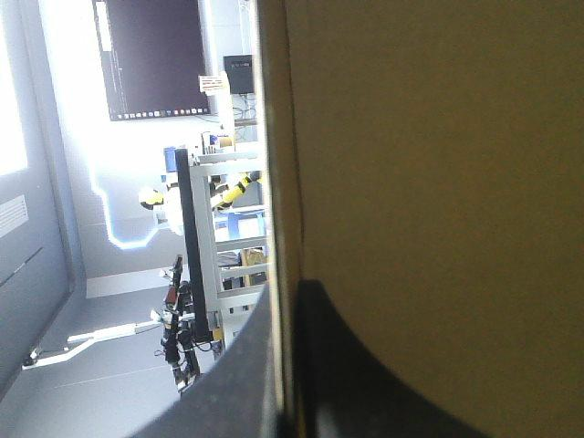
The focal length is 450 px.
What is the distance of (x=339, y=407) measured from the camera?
0.212 feet

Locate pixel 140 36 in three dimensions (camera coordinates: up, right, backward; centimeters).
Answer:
(170.9, -156.4, -483.7)

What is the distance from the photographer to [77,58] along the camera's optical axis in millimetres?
4816

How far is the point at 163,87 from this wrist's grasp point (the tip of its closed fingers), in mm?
5224

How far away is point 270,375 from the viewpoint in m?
0.07

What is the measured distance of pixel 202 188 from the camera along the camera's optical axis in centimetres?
174.5

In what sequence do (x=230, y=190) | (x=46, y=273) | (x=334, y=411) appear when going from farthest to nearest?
(x=46, y=273)
(x=230, y=190)
(x=334, y=411)

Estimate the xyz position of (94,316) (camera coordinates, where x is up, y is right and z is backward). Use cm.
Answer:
(-133.5, -215.3, -506.2)

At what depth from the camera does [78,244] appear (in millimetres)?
5346

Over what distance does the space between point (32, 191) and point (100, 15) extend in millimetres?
1934

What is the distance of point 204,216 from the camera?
1792 mm

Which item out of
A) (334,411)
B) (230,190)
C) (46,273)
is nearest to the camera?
(334,411)

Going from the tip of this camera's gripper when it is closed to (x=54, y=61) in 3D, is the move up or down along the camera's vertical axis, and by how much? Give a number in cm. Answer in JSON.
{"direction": "up", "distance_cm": 144.9}

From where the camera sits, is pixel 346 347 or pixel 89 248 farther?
pixel 89 248

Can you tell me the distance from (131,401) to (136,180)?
7.975 ft

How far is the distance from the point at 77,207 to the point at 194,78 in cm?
201.5

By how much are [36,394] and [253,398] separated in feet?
15.41

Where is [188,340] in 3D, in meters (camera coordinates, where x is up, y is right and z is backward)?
(-0.722, -0.497, -2.263)

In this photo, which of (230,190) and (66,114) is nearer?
(230,190)

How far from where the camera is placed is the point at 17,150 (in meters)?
4.38

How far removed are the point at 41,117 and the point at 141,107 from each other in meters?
1.03

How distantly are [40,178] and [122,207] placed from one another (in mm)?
912

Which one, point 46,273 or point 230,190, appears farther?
point 46,273

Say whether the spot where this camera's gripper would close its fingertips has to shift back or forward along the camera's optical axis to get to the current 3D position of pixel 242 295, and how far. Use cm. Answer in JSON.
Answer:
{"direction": "forward", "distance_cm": 197.6}

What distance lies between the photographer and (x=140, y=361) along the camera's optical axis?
422.9cm

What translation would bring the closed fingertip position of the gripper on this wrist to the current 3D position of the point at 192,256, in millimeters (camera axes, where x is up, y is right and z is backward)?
(-216, -390, -1727)

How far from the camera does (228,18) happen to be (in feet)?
15.98
